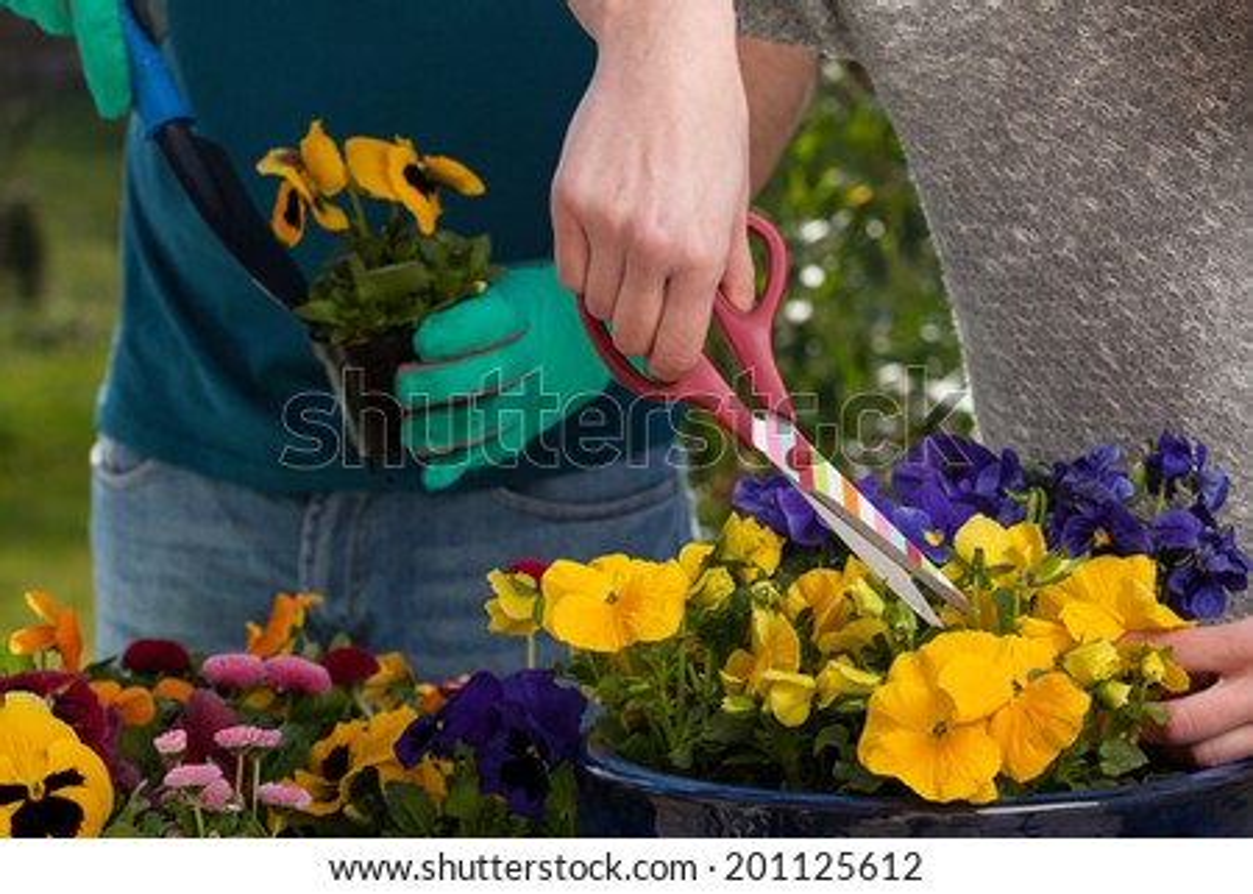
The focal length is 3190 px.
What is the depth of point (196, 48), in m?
1.821
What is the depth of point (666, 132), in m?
1.297
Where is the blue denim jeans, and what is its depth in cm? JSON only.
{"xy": [355, 555], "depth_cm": 184.7}
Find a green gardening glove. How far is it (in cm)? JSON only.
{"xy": [497, 374], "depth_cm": 168.8}
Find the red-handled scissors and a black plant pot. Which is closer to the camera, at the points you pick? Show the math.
Red-handled scissors: at (783, 430), depth ≈ 131.6 cm
Black plant pot: at (368, 394), depth ≈ 165.8 cm
Comparison: 131.6 < 165.8
Answer: red-handled scissors
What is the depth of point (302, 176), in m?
1.639
